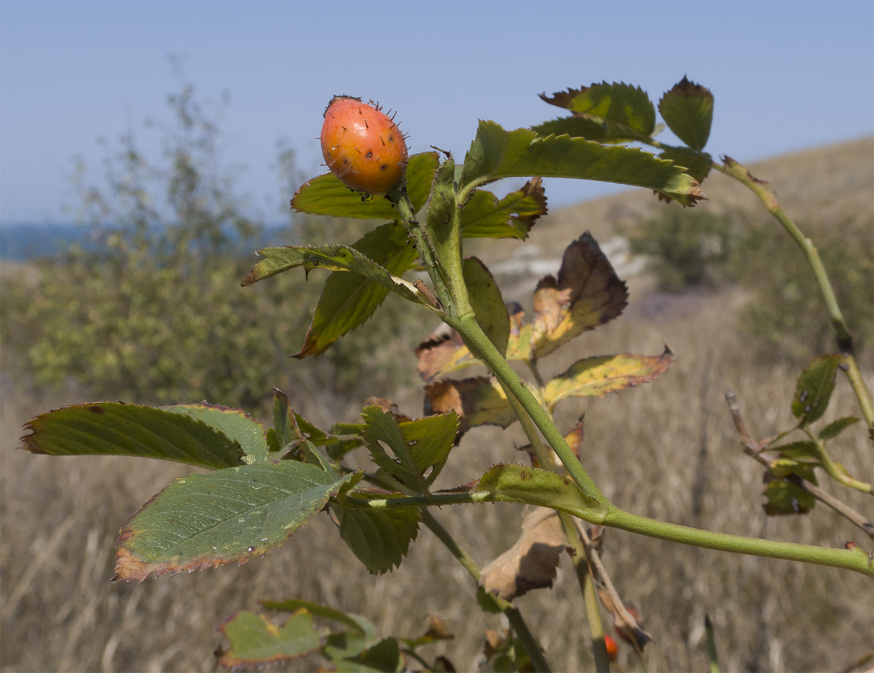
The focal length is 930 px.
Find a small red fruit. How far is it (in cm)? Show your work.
Location: (363, 146)
Edge pixels: (331, 99), (392, 188)
Size in pixels = √((392 - 331)² + (188 - 99)²) = 108 px
Physical size ≈ 1.5 cm
Depth = focal length × physical size / size in pixels = 930 × 1.5 / 108 = 12.9 cm
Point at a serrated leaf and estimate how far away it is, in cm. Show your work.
Location: (569, 161)
Edge pixels: (469, 149), (697, 183)
Size in pixels = √((697 - 469)² + (183 - 149)²) = 231 px
Physical size ≈ 3.3 cm
Depth = focal length × physical size / size in pixels = 930 × 3.3 / 231 = 13.3 cm
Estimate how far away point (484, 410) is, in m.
0.189
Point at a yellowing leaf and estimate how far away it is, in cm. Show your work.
Location: (604, 376)
Edge pixels: (544, 392), (673, 357)
Size in pixels = √((673 - 544)² + (392 - 357)²) = 134 px
Physical size ≈ 2.7 cm
Depth = focal length × physical size / size in pixels = 930 × 2.7 / 134 = 18.7 cm
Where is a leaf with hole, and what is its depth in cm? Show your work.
Location: (222, 517)
Edge pixels: (115, 556), (355, 473)
Size in pixels = √((355 - 115)² + (556 - 473)²) = 254 px
Physical size ≈ 3.2 cm
Depth = focal length × physical size / size in pixels = 930 × 3.2 / 254 = 11.7 cm
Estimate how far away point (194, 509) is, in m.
0.118
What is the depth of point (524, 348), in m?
0.199
